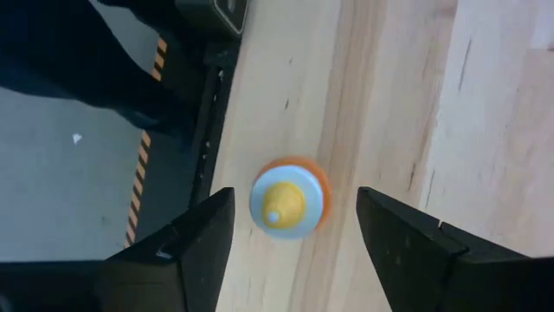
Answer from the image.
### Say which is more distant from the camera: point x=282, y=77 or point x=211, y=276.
Point x=282, y=77

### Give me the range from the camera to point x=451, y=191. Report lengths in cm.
About 17.9 centimeters

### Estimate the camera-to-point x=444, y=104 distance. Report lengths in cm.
About 18.1 centimeters

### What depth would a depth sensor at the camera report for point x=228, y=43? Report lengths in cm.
About 20.0 centimeters

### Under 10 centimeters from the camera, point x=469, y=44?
No

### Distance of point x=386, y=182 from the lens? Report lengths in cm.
About 18.5 centimeters

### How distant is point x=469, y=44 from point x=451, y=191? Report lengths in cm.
About 9.5 centimeters

